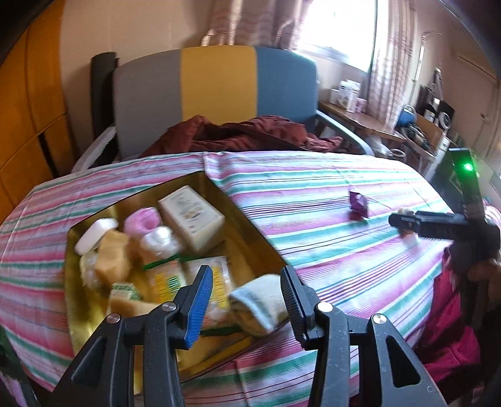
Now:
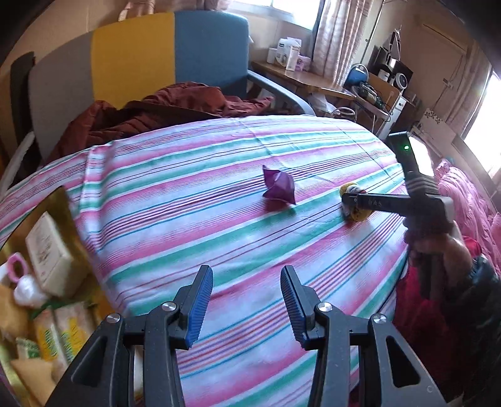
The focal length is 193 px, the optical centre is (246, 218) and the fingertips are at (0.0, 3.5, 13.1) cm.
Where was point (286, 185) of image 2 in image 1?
[363, 203]
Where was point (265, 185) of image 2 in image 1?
[350, 202]
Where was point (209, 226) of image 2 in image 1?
[317, 222]
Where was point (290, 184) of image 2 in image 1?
[366, 204]
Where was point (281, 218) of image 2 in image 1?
[359, 225]
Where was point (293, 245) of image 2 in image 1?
[368, 242]
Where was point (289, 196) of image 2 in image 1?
[365, 212]
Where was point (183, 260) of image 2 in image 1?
[302, 240]
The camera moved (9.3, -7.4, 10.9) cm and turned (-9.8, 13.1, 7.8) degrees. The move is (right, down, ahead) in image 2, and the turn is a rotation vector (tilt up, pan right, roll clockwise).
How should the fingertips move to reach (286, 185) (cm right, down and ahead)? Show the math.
In image 1: (363, 203)
Lens distortion: too large to triangulate
Estimated depth ≈ 27.1 cm
Right of the camera ≈ 5.7 cm
Down from the camera ≈ -4.8 cm
Offset = (right, down, depth) - fingertips = (5.7, -4.8, 27.1) - (0.0, 3.5, 13.1) = (5.7, -8.3, 14.0) cm
Is that point where the fingertips would close? no
